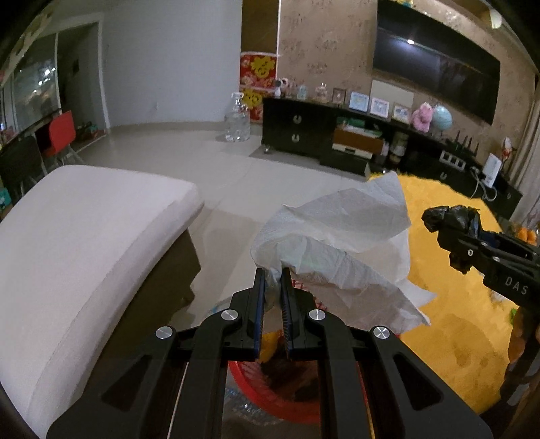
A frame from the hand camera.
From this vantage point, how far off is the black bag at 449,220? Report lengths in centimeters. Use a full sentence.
Along the camera's viewing axis, the black bag at 449,220 is 13.3 cm out.
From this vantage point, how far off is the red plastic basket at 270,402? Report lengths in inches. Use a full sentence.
The z-distance from the camera to the red plastic basket at 270,402 is 5.9 in.
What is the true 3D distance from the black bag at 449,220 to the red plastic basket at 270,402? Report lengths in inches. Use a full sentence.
Between the black bag at 449,220 and the red plastic basket at 270,402, the distance is 9.4 in.
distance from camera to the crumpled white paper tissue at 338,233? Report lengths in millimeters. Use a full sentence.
The depth of the crumpled white paper tissue at 338,233 is 125 mm.
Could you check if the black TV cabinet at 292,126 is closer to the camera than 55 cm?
No.
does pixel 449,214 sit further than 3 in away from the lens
Yes.
